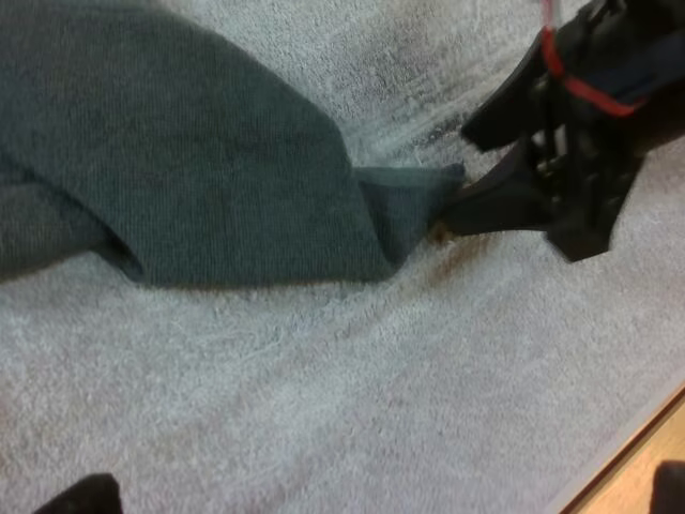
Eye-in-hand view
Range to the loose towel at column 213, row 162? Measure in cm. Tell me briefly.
Looks like 33.4 cm.

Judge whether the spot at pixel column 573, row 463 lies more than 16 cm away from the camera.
Yes

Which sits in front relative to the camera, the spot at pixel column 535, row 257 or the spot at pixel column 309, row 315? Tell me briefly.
The closer one is the spot at pixel column 309, row 315.

